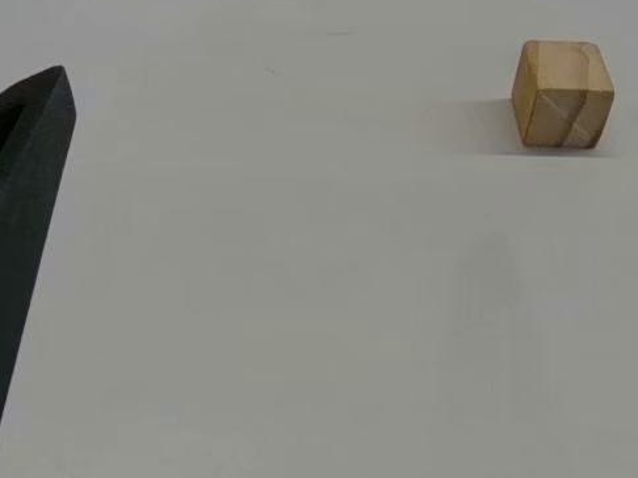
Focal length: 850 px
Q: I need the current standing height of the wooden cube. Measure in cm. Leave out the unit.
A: 2.5
